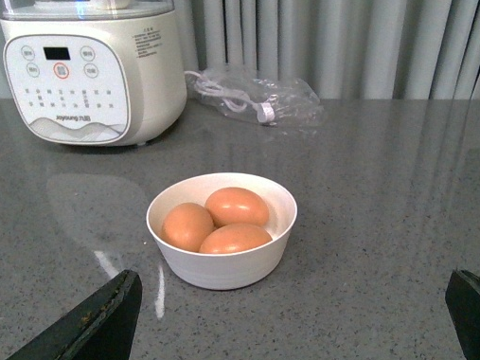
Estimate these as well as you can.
Compute the distance between the fingertips and the egg at (235, 238). Reply in plain English.

My estimate: 6.8 inches.

What's the camera's distance to the white bowl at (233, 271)? Reply in plain English.

The white bowl sits about 10.4 inches away.

The white bowl is to the right of the end effector, true? True or false?

false

